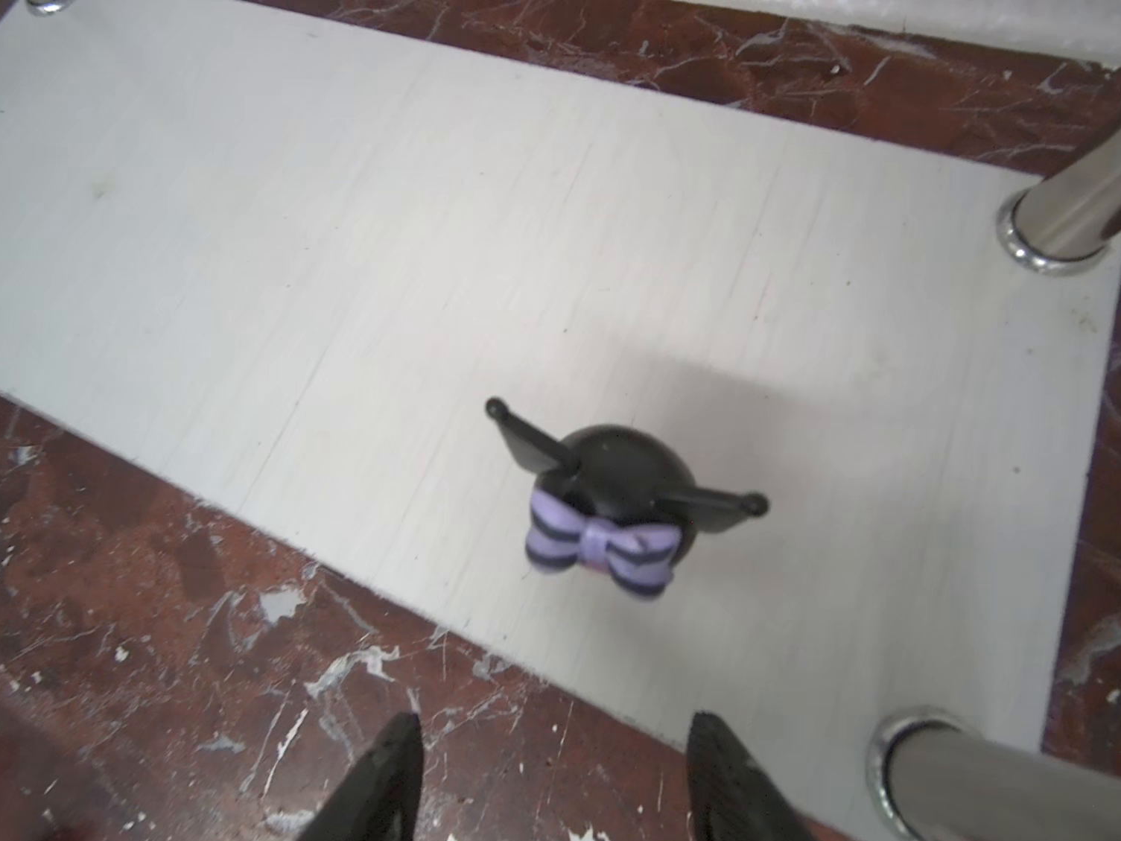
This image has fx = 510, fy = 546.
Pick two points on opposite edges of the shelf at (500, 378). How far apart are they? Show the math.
Physical size ≈ 19.7 cm
Edge pixels: (387, 596), (650, 91)
Size in the image = √((650 - 387)² + (596 - 91)²) = 569 px
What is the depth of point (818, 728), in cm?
13.2
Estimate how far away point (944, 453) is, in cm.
14.6
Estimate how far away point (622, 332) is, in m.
0.170
